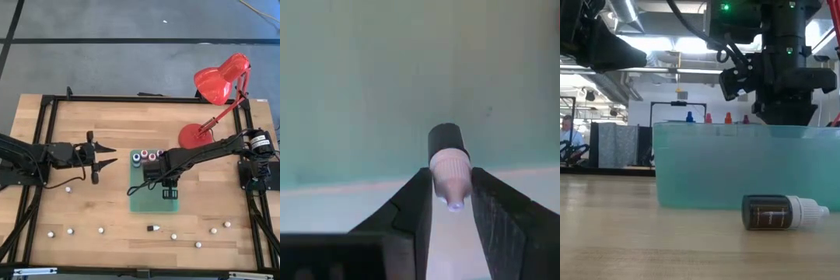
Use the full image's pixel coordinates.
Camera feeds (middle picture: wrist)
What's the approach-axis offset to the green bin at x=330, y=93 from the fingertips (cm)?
3.7 cm

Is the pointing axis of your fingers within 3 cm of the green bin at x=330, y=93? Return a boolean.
False

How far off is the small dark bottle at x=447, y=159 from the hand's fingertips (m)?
0.012 m

